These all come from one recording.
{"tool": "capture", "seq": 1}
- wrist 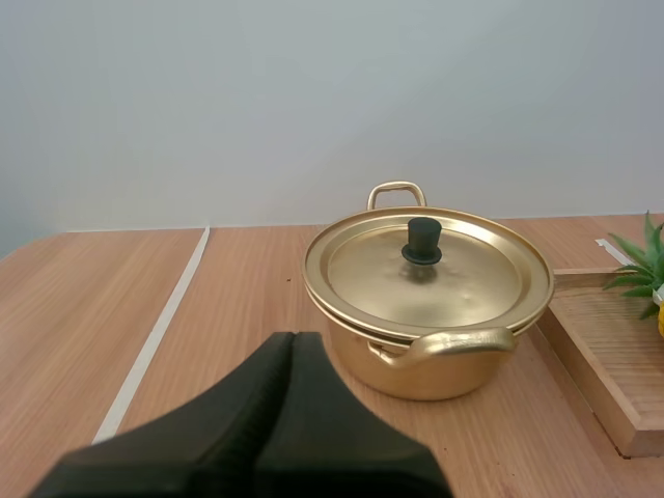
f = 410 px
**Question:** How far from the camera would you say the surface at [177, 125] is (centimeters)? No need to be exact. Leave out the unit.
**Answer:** 44

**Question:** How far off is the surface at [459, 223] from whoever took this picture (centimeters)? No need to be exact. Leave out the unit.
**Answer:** 34

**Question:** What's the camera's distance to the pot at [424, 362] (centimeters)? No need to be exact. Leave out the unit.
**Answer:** 21

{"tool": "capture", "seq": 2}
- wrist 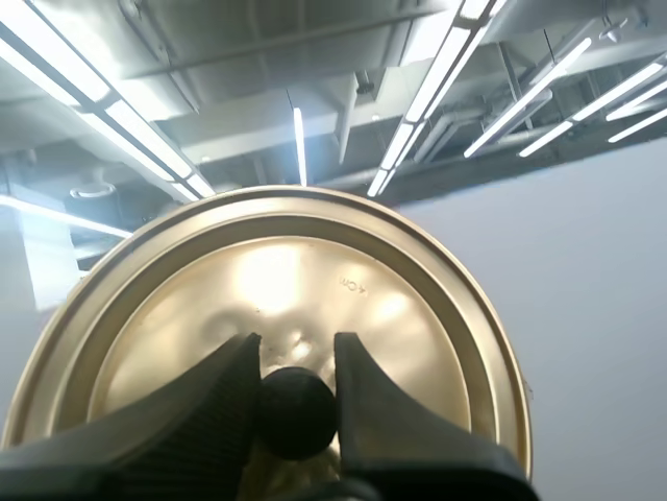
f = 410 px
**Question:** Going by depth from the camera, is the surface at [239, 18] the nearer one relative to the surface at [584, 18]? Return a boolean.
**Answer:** true

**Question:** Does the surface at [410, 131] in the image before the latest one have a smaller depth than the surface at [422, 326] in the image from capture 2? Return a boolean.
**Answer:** false

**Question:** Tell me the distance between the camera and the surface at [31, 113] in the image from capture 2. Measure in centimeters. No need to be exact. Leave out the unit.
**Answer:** 208

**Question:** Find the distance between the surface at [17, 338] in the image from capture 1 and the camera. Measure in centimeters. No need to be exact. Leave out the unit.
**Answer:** 34

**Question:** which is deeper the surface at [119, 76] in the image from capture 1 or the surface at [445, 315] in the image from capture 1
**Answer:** surface at [119, 76] in the image from capture 1

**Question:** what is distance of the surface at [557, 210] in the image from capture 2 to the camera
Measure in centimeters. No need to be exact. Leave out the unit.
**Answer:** 50

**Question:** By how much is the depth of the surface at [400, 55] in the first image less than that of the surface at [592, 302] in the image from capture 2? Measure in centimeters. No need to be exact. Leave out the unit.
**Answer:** 8

